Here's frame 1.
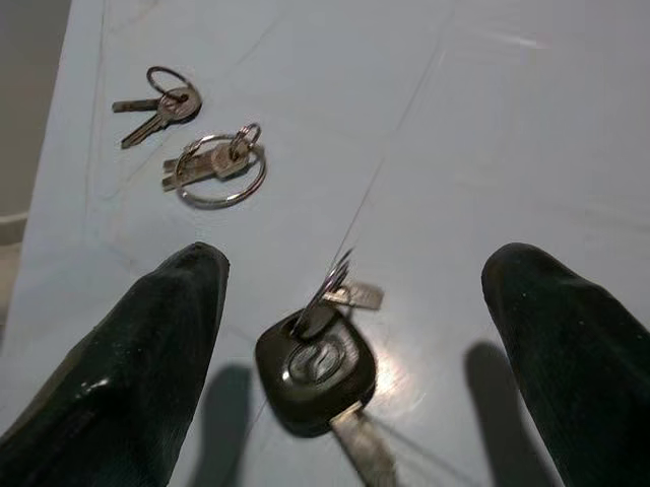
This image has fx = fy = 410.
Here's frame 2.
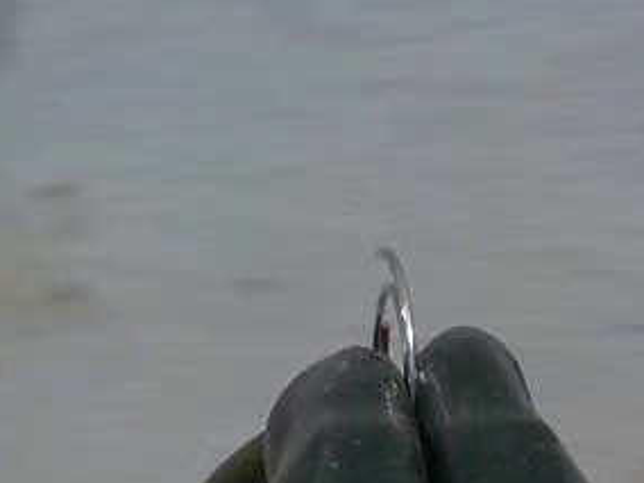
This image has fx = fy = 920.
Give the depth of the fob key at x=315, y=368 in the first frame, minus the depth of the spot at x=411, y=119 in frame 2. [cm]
-4.5
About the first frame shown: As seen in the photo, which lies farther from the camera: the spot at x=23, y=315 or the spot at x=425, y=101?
spot at x=425, y=101
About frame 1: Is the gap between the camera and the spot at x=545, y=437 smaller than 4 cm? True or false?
false
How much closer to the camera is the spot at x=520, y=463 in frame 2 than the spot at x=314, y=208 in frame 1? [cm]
10.6
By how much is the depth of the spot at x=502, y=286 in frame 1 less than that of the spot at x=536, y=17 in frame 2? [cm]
6.7
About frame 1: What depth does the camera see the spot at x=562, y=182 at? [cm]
16.9
